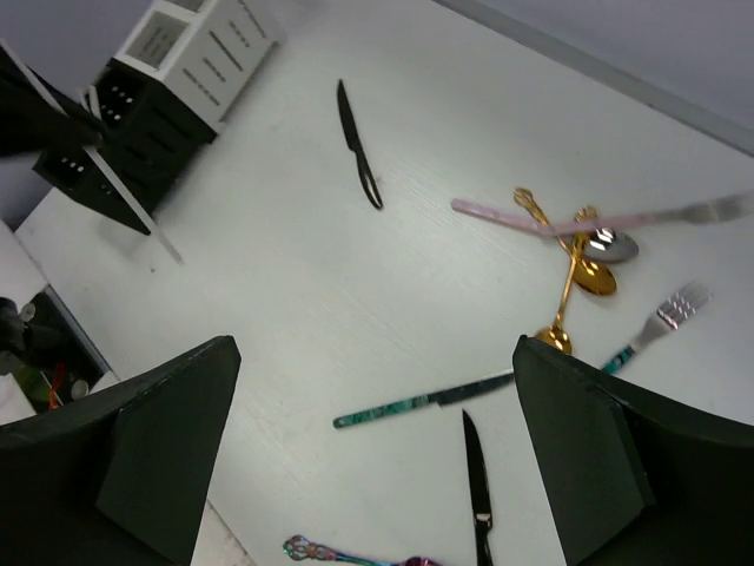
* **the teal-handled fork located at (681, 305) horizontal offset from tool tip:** right: 0.313 metres
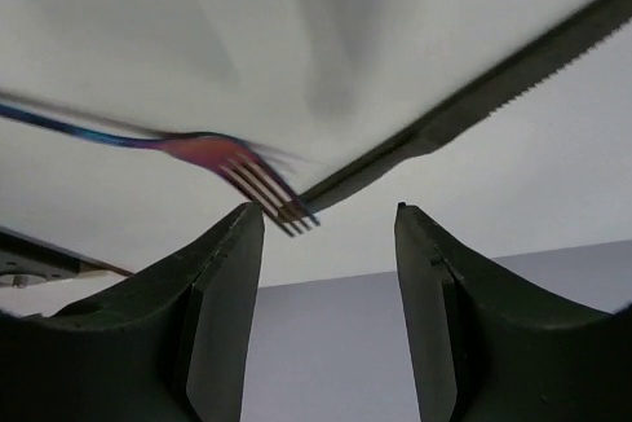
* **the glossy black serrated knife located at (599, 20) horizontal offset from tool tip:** right: 0.077 metres
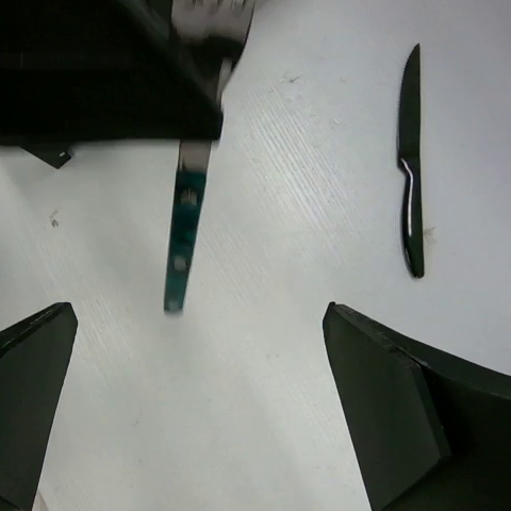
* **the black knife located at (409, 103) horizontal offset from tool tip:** right: 0.194 metres
